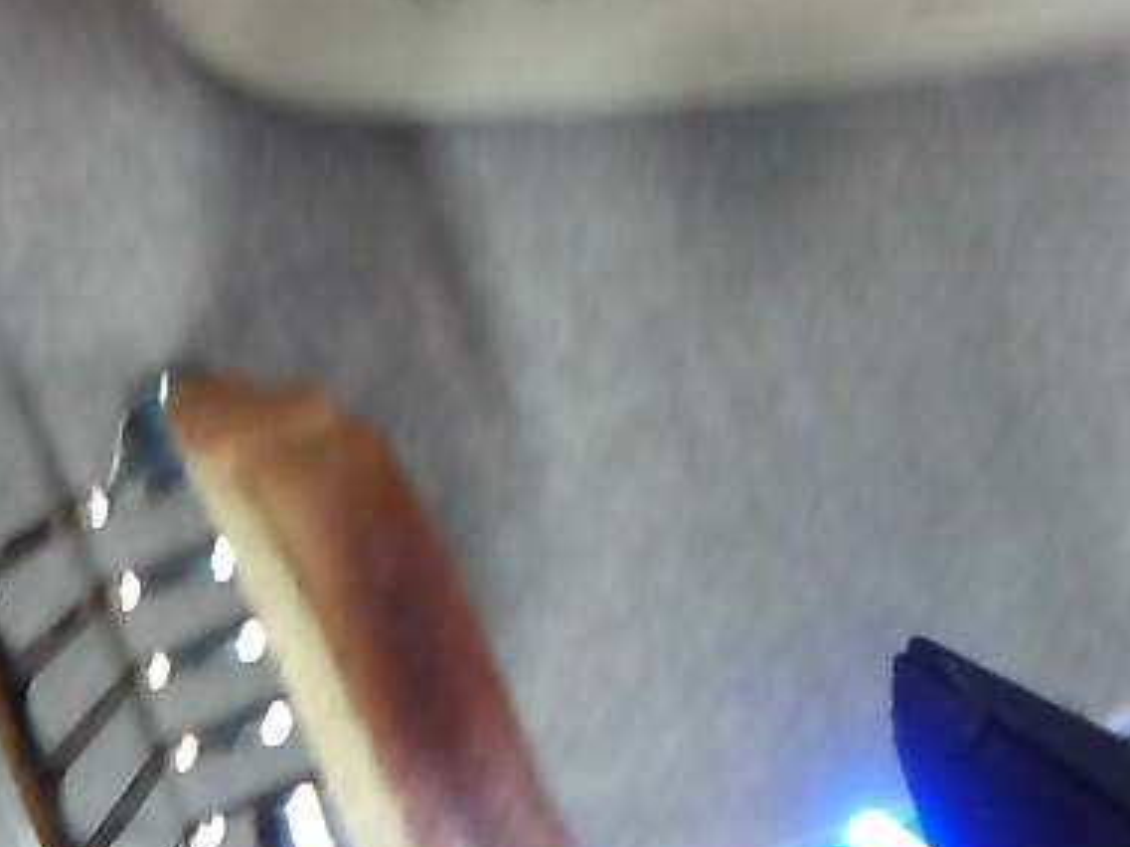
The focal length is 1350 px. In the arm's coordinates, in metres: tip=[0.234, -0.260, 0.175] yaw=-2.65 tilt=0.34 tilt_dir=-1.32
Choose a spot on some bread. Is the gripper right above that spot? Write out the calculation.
Bread: pixel (457, 839)
Spot straight below the gripper: (425, 640)
Offset right in the picture: about 0.003 m
Offset up in the picture: about -0.022 m
Picture right, in the arm's axes = (cos(yaw), sin(yaw)) = (cos(-2.65), sin(-2.65)) = (-0.882, -0.472)
Picture up, in the arm's axes = (-sin(yaw), cos(yaw)) = (0.472, -0.882)
Move = offset right * picture right + offset up * picture up = 0.003 * (-0.882, -0.472) + (-0.022) * (0.472, -0.882) = (-0.013, 0.018) m
Goal = tip + move = (0.234, -0.260) + (-0.013, 0.018) = (0.221, -0.242) m
Distance to move = sqrt((-0.013)^2 + 0.018^2) = 0.022 m
Lined up (within 0.02 m)? 0.022 >= 0.02, so no
